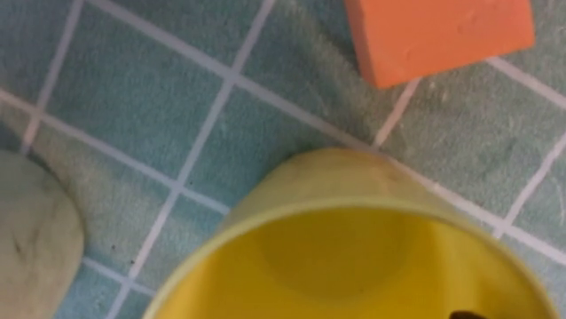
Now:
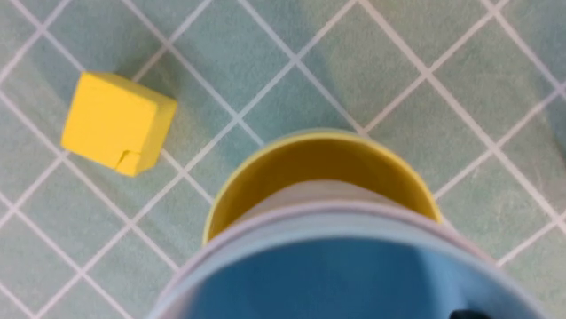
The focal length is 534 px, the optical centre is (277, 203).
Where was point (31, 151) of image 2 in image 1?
out of view
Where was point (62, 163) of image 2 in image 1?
out of view
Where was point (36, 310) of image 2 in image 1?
out of view
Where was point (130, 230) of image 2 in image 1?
out of view
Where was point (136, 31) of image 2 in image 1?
out of view
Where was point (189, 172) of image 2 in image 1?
out of view
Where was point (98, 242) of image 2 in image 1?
out of view
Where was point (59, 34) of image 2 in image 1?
out of view
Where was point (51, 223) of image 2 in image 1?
out of view
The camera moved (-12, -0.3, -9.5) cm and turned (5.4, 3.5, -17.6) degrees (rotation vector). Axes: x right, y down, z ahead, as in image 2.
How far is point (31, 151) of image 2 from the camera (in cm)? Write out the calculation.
Match in image 1: out of view, so can't triangulate
Depth by eye ≈ 30.1 cm
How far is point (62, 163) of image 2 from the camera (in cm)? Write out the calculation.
Match in image 1: out of view, so can't triangulate
Depth by eye ≈ 30.2 cm
